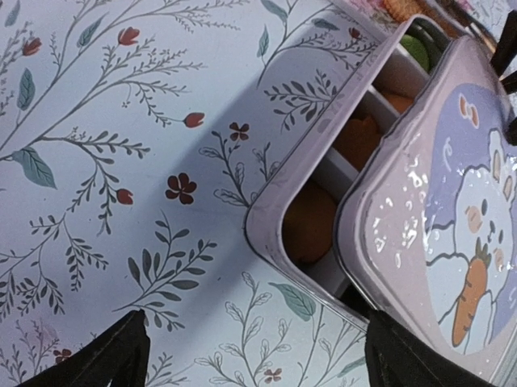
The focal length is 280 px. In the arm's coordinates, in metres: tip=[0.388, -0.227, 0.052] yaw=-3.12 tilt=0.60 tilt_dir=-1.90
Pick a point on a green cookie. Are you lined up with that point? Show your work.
Green cookie: pixel (414, 46)
Going straight down, the gripper lands at: (235, 294)
Gap right in the image ≈ 0.113 m
Gap up in the image ≈ 0.155 m
Image right, in the arm's axes = (cos(yaw), sin(yaw)) = (cos(-3.12), sin(-3.12)) = (-1.000, -0.022)
Image up, in the arm's axes = (-sin(yaw), cos(yaw)) = (0.022, -1.000)
Move = gap right × image right + gap up × image up = 0.113 × (-1.000, -0.022) + 0.155 × (0.022, -1.000) = (-0.110, -0.157) m
Goal = tip + move = (0.388, -0.227) + (-0.110, -0.157) = (0.278, -0.384) m
Distance to move = √((-0.110)² + (-0.157)²) = 0.192 m
Lined up (within 0.02 m)? 0.192 ≥ 0.02, so no
